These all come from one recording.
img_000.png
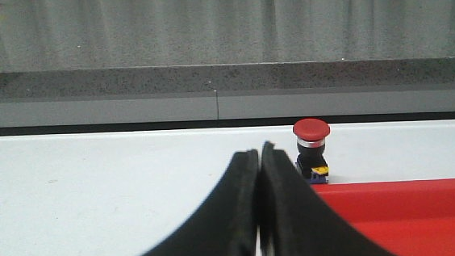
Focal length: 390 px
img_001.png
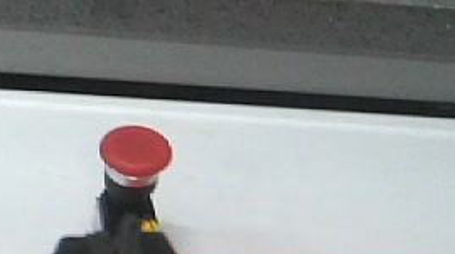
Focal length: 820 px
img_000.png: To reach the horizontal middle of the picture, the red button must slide left.
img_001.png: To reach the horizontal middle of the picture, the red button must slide right.
